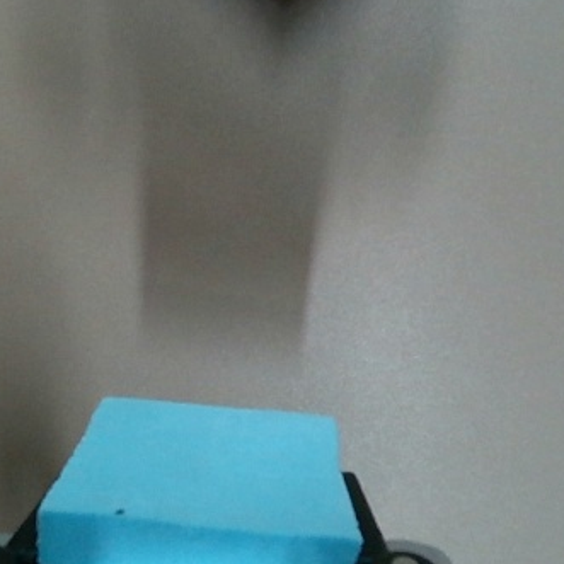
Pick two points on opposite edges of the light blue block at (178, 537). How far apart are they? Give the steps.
Actual span ≈ 5.8 cm
Opposite edges: (40, 537), (360, 537)
Span in the image = 360 − 40 = 320 px
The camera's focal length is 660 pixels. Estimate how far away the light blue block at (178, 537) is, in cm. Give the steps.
Depth = focal length × actual span / span in the image = 660 × 5.8 / 320 = 12.0 cm
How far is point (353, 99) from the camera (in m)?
0.232
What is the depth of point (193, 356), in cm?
26.4
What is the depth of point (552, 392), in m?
0.253
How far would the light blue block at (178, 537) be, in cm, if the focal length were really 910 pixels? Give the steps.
Depth = focal length × actual span / span in the image = 910 × 5.8 / 320 = 16.5 cm
